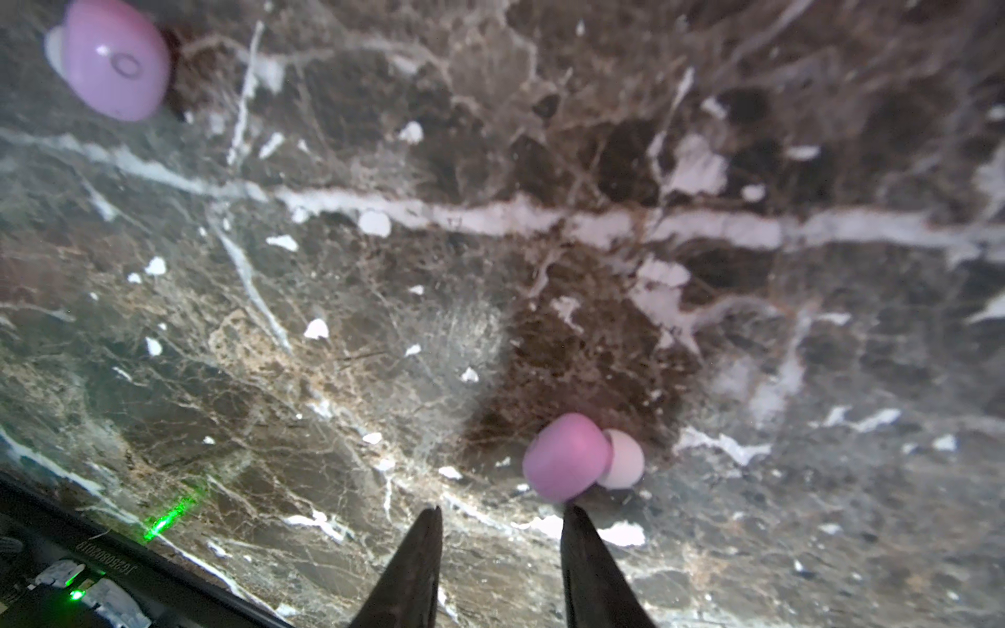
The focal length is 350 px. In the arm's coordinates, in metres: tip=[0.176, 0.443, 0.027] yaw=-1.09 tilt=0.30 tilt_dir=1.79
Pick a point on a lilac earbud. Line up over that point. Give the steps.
Lilac earbud: at (106, 48)
Spot straight below the gripper: (506, 493)
Gap right in the image ≈ -0.077 m
Gap up in the image ≈ 0.103 m
Image right, in the arm's axes = (cos(yaw), sin(yaw)) = (cos(-1.09), sin(-1.09)) = (0.462, -0.887)
Image up, in the arm's axes = (-sin(yaw), cos(yaw)) = (0.887, 0.462)
Move = gap right × image right + gap up × image up = -0.077 × (0.462, -0.887) + 0.103 × (0.887, 0.462) = (0.056, 0.116) m
Target = tip + move = (0.176, 0.443) + (0.056, 0.116) = (0.232, 0.559) m
Distance to move = √(0.056² + 0.116²) = 0.129 m
Lined up already (within 0.02 m)? 0.129 ≥ 0.02, so no
